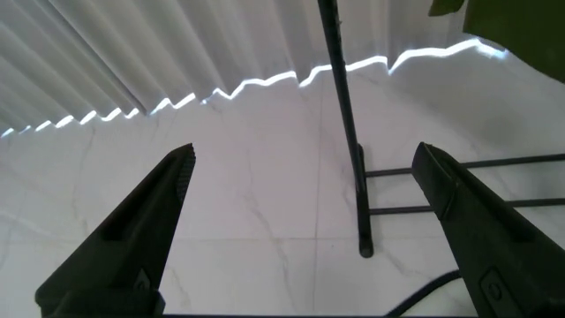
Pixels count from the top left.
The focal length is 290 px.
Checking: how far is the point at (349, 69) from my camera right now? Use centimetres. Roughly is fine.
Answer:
Roughly 133 centimetres from the viewpoint.
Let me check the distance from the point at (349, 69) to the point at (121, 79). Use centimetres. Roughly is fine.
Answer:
The distance is about 114 centimetres.
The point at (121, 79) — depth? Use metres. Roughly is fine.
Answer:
About 1.45 metres.
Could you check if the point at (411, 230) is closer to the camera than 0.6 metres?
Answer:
No
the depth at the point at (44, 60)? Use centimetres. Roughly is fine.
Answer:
Approximately 141 centimetres.
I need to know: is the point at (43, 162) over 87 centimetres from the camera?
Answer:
Yes
